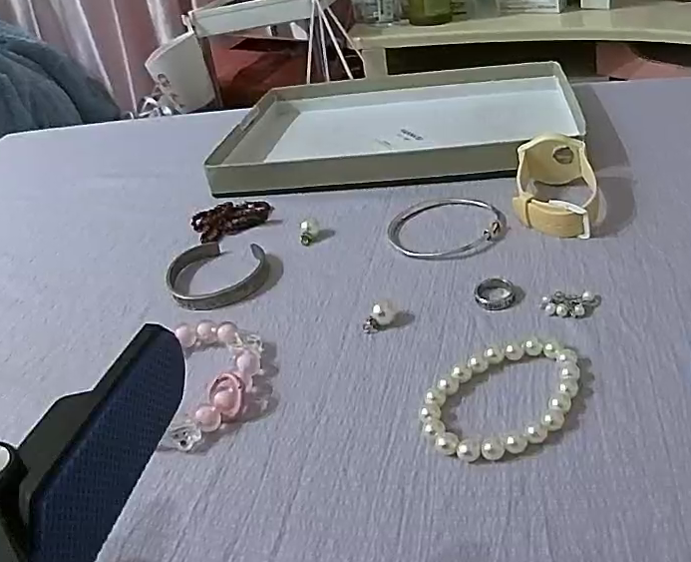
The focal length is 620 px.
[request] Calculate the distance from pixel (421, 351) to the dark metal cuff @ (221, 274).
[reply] 6.0 inches
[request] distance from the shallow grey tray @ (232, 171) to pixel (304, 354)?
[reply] 8.1 inches
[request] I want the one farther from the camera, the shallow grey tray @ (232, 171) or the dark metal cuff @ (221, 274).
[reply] the shallow grey tray
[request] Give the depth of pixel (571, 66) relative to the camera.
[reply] 34.5 inches
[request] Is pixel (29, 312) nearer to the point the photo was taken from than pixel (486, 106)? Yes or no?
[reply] yes
